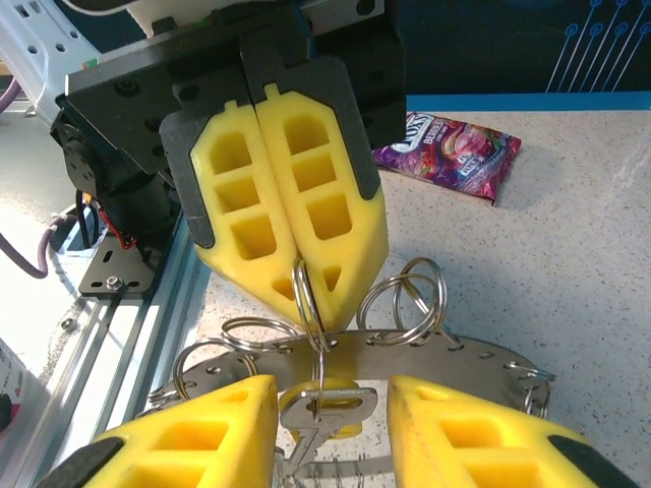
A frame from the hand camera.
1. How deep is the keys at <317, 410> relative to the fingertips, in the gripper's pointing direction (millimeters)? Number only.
8
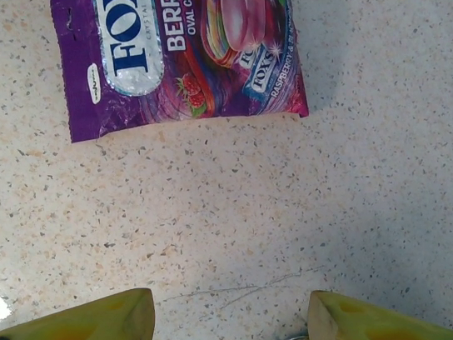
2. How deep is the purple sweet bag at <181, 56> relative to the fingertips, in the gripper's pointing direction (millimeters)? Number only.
141
